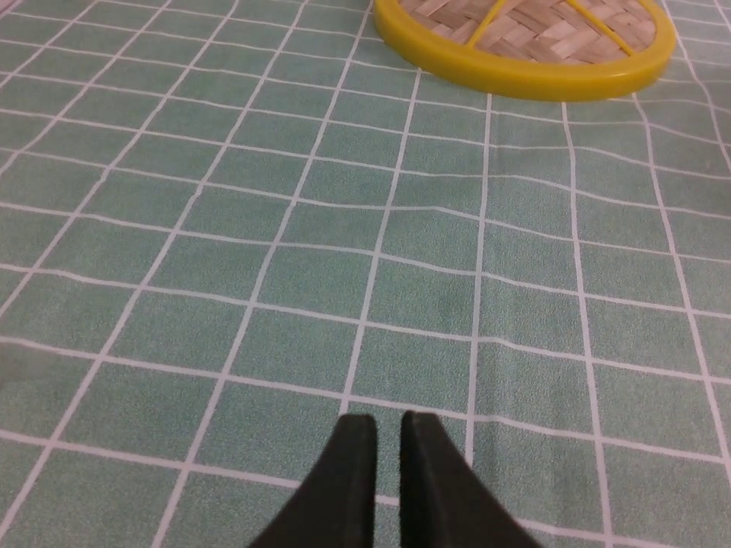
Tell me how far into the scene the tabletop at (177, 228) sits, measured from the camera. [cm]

Around 27.1 cm.

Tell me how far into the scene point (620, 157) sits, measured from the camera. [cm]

Around 33.4 cm.

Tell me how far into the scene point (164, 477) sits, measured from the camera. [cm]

Around 19.3 cm.

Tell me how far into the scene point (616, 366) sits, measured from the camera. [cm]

Around 23.6 cm.

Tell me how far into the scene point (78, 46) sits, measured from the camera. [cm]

Around 37.6 cm.

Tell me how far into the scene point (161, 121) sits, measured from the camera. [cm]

Around 32.9 cm.

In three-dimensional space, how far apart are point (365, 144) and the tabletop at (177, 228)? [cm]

Around 10.2 cm.

